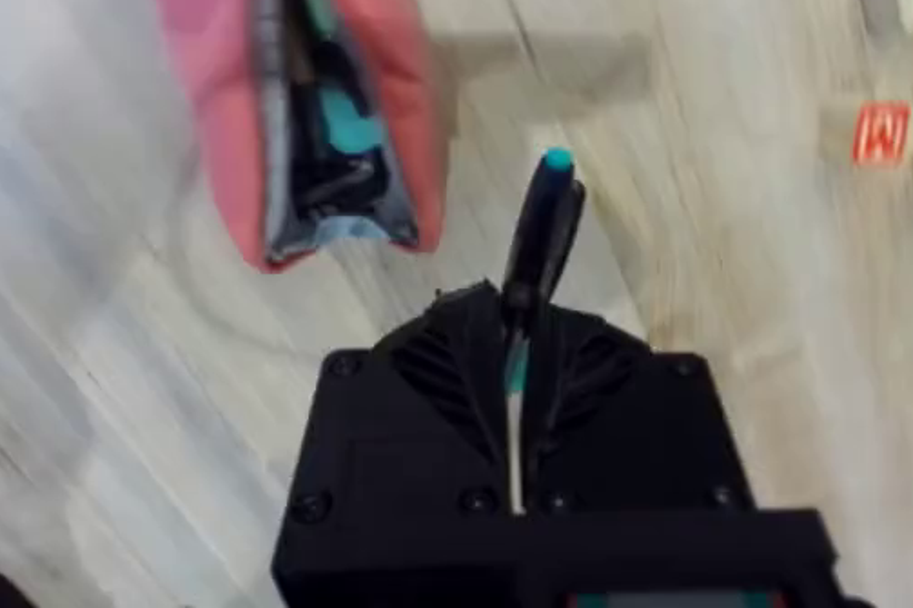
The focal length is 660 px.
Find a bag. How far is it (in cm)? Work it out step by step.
Position in the image: (293, 28)
Endpoints: (194, 115), (428, 83)
Span in pixels = sqrt((428 - 194)**2 + (115 - 83)**2) = 236 px
Actual span ~ 8.7 cm
Distance = focal length * actual span / span in pixels = 660 * 8.7 / 236 = 24.3 cm
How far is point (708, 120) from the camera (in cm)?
35.5
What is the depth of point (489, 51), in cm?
32.3
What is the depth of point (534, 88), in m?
0.332
